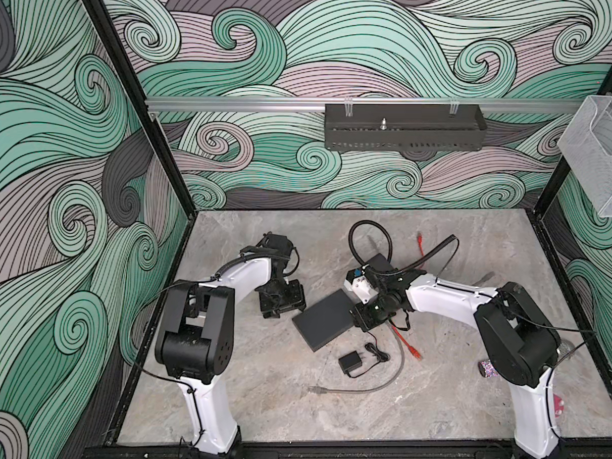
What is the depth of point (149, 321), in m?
1.029
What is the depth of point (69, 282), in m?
0.746
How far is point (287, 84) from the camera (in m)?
0.964
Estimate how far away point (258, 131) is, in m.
1.074
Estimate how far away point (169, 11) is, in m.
0.829
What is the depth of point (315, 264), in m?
1.100
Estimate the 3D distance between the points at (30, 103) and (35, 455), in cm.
62.9
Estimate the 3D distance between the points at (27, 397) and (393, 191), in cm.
104.0
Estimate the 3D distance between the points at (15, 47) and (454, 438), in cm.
112.1
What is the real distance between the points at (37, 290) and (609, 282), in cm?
129.3
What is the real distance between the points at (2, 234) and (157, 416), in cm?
48.1
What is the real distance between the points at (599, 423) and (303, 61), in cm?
109.3
